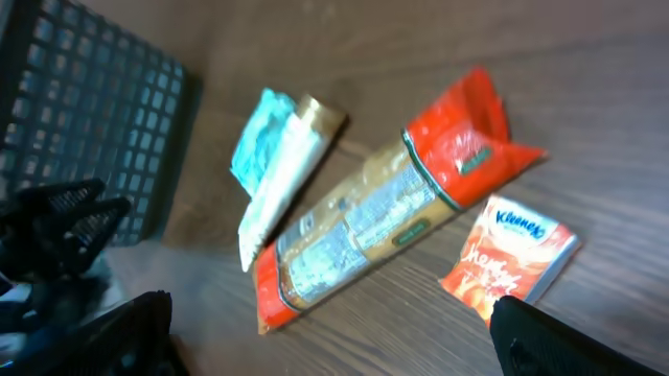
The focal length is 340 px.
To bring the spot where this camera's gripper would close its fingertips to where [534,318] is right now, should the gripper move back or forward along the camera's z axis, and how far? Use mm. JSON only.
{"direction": "back", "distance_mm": 19}

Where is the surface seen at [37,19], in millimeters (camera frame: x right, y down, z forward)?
(-385, -219, 440)

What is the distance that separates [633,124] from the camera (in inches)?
7.81

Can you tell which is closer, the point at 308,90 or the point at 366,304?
the point at 366,304

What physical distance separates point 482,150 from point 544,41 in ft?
0.328

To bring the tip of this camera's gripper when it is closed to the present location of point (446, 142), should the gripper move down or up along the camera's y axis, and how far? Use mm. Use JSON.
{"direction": "up", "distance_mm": 65}

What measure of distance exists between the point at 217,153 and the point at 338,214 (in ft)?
1.058

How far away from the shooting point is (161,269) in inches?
23.67

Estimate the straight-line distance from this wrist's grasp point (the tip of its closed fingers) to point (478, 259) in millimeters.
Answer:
150

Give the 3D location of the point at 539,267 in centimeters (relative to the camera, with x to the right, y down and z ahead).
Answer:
(11.9, 4.6, 19.2)

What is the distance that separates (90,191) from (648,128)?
0.544 m

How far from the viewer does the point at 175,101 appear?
59.1cm

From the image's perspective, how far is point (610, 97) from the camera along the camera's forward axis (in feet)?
0.684

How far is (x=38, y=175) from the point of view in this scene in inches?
18.49

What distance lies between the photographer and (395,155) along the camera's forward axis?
264mm

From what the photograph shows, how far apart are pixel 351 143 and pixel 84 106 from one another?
41.7 centimetres

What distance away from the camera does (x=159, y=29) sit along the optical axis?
92.7 cm

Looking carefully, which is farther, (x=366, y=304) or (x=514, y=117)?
(x=366, y=304)

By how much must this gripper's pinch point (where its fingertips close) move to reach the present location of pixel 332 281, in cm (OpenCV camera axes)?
(0.1, 4.8, 20.0)

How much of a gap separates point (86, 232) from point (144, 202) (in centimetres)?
26.3

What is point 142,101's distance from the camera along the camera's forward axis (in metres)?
0.551

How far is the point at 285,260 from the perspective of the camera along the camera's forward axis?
0.332 m

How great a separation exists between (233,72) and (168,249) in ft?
1.077

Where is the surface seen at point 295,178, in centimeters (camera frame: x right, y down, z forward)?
(-3.8, -0.9, 35.5)

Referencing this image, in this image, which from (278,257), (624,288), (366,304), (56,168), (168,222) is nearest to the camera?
(624,288)

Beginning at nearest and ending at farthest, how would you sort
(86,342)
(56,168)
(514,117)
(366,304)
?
(86,342), (514,117), (366,304), (56,168)

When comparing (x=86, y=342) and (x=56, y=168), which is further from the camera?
(x=56, y=168)
